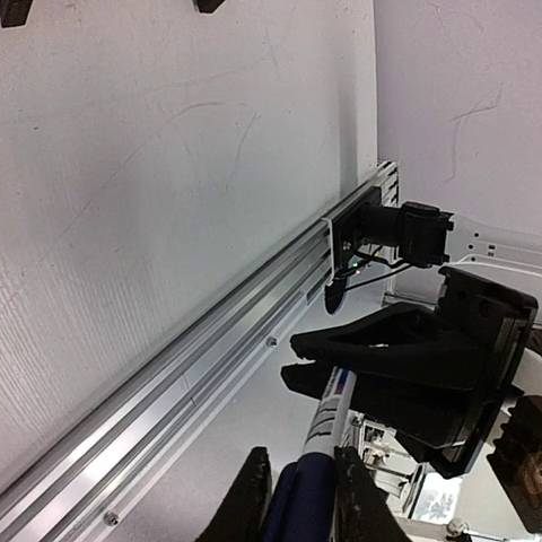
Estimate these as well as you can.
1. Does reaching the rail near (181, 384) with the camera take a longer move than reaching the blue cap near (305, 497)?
yes
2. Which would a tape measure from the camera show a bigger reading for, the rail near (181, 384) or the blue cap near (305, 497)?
the rail
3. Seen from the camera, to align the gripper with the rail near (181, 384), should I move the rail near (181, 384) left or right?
right
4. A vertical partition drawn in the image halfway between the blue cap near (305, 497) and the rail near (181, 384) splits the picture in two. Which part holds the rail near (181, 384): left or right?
left
